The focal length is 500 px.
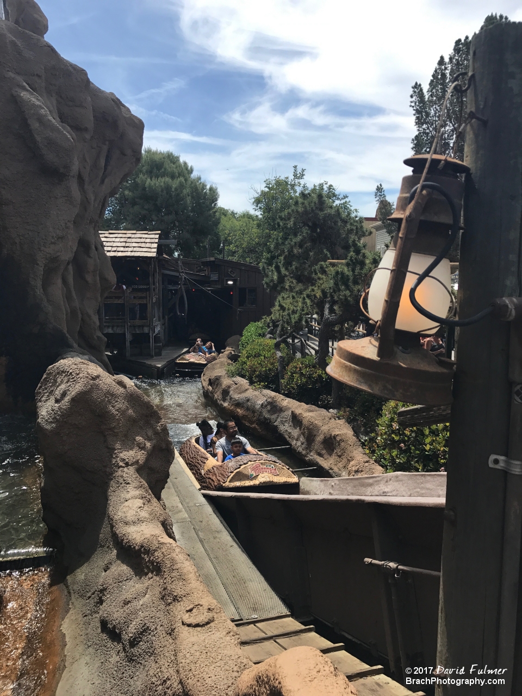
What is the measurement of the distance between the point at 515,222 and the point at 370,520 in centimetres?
258

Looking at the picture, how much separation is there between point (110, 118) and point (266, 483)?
11406 millimetres

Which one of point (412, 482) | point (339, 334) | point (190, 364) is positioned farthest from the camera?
point (190, 364)

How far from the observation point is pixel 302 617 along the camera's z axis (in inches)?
172

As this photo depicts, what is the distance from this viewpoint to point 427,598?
314cm

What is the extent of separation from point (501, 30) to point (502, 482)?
4.41ft

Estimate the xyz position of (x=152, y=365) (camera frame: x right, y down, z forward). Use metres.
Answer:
(-4.06, 0.64, 18.62)

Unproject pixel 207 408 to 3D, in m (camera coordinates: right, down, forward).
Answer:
(-1.58, 1.79, 14.77)

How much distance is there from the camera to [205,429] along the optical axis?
316 inches

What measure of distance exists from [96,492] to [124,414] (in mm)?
765

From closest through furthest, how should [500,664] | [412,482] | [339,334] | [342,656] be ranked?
1. [500,664]
2. [342,656]
3. [412,482]
4. [339,334]

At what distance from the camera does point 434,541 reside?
311 centimetres

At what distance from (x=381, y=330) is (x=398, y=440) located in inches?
219

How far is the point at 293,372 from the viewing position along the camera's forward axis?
12516 millimetres

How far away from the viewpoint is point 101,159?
536 inches

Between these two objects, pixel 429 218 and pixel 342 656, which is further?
pixel 342 656

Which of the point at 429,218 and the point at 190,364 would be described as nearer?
the point at 429,218

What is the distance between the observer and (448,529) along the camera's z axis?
159cm

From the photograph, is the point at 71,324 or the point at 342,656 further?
the point at 71,324

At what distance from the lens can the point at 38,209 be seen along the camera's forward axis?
9.76 m

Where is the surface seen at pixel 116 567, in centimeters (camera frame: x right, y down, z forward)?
(-108, 163, 369)

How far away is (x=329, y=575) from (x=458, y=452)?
9.89 feet

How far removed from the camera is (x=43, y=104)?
9.73m
